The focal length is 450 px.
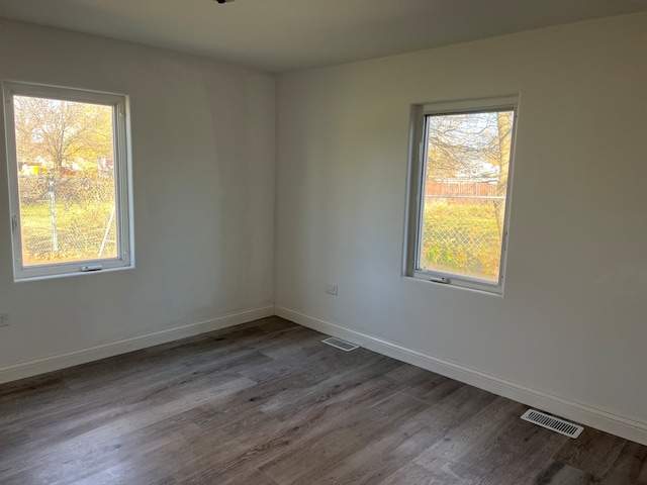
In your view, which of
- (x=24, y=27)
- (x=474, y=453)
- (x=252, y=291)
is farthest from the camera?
(x=252, y=291)

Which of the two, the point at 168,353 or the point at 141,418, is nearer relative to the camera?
the point at 141,418

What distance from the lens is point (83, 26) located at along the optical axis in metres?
3.09

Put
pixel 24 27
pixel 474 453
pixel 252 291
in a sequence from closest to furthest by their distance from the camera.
pixel 474 453, pixel 24 27, pixel 252 291

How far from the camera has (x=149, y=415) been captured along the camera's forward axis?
9.15ft

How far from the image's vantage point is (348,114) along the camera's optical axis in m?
3.96

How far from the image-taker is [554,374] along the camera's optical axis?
2922mm

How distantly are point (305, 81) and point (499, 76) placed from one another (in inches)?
75.1

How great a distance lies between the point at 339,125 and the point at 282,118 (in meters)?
0.78

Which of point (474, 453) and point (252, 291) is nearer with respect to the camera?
point (474, 453)

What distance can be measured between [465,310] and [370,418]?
109cm

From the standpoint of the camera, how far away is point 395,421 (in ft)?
9.25

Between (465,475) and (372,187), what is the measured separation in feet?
7.50

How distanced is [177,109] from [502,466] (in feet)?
11.6

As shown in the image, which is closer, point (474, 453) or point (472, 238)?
point (474, 453)

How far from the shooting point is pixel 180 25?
9.83ft

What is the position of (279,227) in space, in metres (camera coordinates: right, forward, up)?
(-0.47, 4.71, 0.16)

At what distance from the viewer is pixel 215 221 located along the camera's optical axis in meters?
4.23

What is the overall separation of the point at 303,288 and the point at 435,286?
1.52m

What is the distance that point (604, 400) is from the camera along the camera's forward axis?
8.98ft

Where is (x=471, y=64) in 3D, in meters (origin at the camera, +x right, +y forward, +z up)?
(1.05, 3.15, 1.26)

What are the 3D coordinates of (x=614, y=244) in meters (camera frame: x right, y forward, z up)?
(1.72, 2.64, -0.01)

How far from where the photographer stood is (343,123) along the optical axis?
401 cm
